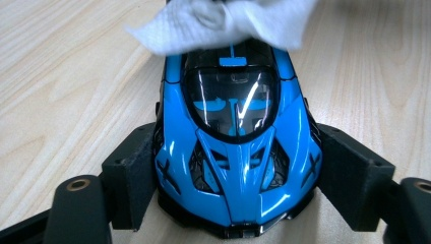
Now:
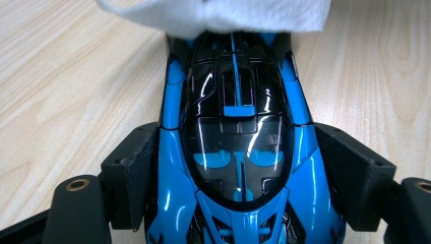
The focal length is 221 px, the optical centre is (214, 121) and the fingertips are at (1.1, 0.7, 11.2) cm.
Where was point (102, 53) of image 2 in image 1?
[110, 38]
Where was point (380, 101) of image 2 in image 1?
[374, 87]
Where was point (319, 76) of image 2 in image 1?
[318, 64]
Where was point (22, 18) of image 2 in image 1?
[32, 4]
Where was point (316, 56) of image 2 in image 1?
[316, 43]
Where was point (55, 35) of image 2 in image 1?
[64, 20]
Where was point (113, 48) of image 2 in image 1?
[121, 34]
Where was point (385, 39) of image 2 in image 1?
[380, 31]
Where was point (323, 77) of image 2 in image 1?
[322, 65]
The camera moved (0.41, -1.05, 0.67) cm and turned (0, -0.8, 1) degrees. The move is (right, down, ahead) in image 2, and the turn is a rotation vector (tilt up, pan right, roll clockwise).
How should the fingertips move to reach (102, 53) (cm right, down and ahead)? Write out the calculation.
Same point in image 1: (110, 38)
Lens distortion: small
With the camera's turn undone = (110, 38) rotated by (0, 0.8, -1) degrees = (112, 40)
Parallax in y = 40 − 53 = -13 px
Pixels from centre = 40 − 121 = -81 px
Depth = (focal length × move down − pixels from centre × move ahead) / parallax = (221 × (-1.05) − (-81) × 0.67) / (-13) = (-232.05 − (-54.27)) / (-13) = -177.78 / (-13) = 13.7 cm
Right of the camera = (x − centre x) × depth / focal length = (102 − 214) × 13.7 / 221 = -6.9 cm
Down from the camera = (y − centre y) × depth / focal length = (53 − 121) × 13.7 / 221 = -4.2 cm
From the fingertips = (right, down, depth) − fingertips = (-6.9, -4.2, 13.7) − (1.1, 0.7, 11.2) = (-8.0, -4.9, 2.5) cm
Between the fingers? no
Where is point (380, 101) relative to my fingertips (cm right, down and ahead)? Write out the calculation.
Same point in image 1: (374, 87)
Lens distortion: small
With the camera's turn undone = (374, 87) rotated by (0, 0.8, -1) degrees = (378, 84)
Parallax in y = 84 − 101 = -17 px
Pixels from centre = 84 − 121 = -37 px
Depth = (focal length × move down − pixels from centre × move ahead) / parallax = (221 × (-1.05) − (-37) × 0.67) / (-17) = (-232.05 − (-24.79)) / (-17) = -207.26 / (-17) = 12.2 cm
Right of the camera = (x − centre x) × depth / focal length = (380 − 214) × 12.2 / 221 = 9.2 cm
Down from the camera = (y − centre y) × depth / focal length = (101 − 121) × 12.2 / 221 = -1.1 cm
From the fingertips = (right, down, depth) − fingertips = (9.2, -1.1, 12.2) − (1.1, 0.7, 11.2) = (8.1, -1.8, 1.0) cm
Between the fingers? no
